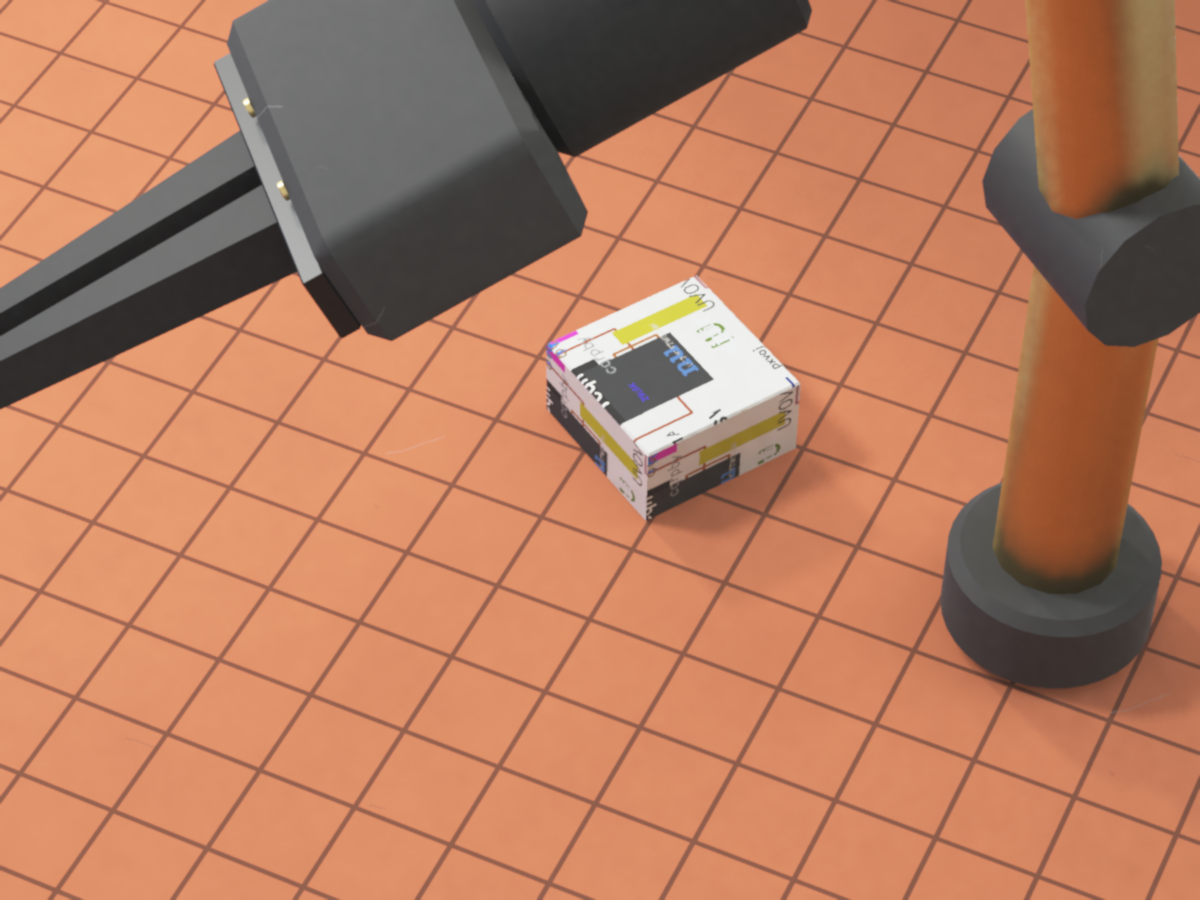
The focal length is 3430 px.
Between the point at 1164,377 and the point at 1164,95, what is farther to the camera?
the point at 1164,377

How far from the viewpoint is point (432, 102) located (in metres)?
0.823

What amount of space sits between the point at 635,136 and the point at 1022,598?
0.296 m

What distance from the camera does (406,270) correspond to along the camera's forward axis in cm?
81.9

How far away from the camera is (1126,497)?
3.669 ft

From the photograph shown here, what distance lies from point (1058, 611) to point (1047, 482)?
5.4 cm

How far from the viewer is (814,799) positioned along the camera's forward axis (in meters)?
1.122

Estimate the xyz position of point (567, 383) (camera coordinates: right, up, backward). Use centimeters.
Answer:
(-1.2, 2.4, -121.3)

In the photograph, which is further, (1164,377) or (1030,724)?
(1164,377)

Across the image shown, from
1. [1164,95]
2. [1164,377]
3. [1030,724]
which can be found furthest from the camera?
[1164,377]

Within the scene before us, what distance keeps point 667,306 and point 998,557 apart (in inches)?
6.37

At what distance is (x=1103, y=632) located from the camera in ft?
3.716

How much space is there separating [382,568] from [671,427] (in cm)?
11.1

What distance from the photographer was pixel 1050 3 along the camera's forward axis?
949mm

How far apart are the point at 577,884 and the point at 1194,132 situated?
435 mm

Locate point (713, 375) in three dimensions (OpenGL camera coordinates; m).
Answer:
(0.040, 0.026, -1.205)

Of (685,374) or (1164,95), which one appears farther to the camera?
(685,374)

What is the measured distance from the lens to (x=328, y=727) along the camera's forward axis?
1140mm

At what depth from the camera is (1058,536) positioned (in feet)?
3.663

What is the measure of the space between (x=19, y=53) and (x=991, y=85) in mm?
388

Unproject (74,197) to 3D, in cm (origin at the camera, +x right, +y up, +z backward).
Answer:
(-20.1, 9.7, -131.4)

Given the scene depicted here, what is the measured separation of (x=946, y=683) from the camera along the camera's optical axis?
1156mm

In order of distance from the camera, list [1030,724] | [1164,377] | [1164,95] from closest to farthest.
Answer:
1. [1164,95]
2. [1030,724]
3. [1164,377]
